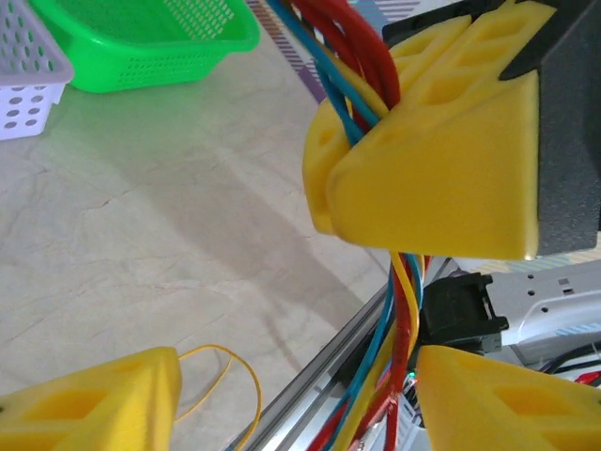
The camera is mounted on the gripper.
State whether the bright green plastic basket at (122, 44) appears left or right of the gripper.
Left.
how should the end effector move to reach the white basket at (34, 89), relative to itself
Left: 0.192 m, then up: 0.045 m, then forward: 0.218 m.
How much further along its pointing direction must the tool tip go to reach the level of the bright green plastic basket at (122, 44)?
Approximately 0.273 m.
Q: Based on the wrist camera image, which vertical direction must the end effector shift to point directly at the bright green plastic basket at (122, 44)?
Up.
